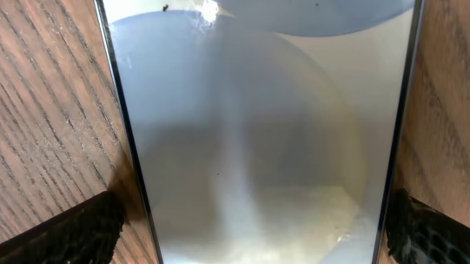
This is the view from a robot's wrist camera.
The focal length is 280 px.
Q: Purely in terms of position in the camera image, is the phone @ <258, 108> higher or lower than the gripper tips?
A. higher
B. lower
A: A
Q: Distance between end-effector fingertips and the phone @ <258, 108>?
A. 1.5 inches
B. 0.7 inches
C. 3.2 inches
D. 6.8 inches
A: A
